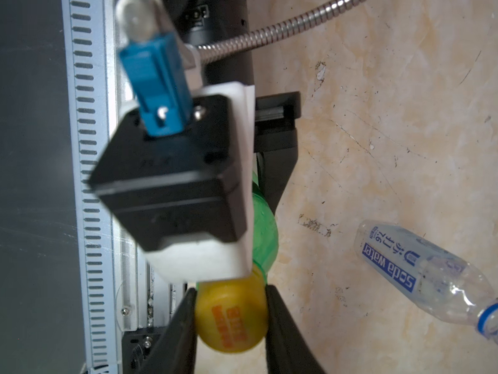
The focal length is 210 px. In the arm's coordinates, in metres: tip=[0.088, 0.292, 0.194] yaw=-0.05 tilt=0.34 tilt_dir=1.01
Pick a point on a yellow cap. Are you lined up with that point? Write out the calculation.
Yellow cap: at (231, 318)
Where the gripper would land: (233, 302)
Offset right in the picture ≈ -0.003 m
Offset up in the picture ≈ 0.007 m, ignoring height (the point only appears below the landing spot because of the viewpoint)
Picture right, in the arm's axes = (cos(yaw), sin(yaw)) = (cos(-0.05), sin(-0.05)) = (0.999, -0.050)
Picture up, in the arm's axes = (-sin(yaw), cos(yaw)) = (0.050, 0.999)
Move = offset right · picture right + offset up · picture up = -0.003 · (0.999, -0.050) + 0.007 · (0.050, 0.999) = (-0.003, 0.007) m
New position = tip + move = (0.088, 0.292) + (-0.003, 0.007) = (0.085, 0.299) m
Distance to move = √((-0.003)² + 0.007²) = 0.008 m
Lined up (within 0.02 m)? 0.008 < 0.02, so yes
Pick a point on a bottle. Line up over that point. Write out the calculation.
Bottle: at (264, 231)
Where the gripper would land: (233, 302)
Offset right in the picture ≈ 0.024 m
Offset up in the picture ≈ 0.016 m
Picture right, in the arm's axes = (cos(yaw), sin(yaw)) = (cos(-0.05), sin(-0.05)) = (0.999, -0.050)
Picture up, in the arm's axes = (-sin(yaw), cos(yaw)) = (0.050, 0.999)
Move = offset right · picture right + offset up · picture up = 0.024 · (0.999, -0.050) + 0.016 · (0.050, 0.999) = (0.025, 0.015) m
New position = tip + move = (0.088, 0.292) + (0.025, 0.015) = (0.113, 0.307) m
Distance to move = √(0.025² + 0.015²) = 0.029 m
Already lined up (within 0.02 m)? 0.029 ≥ 0.02, so no
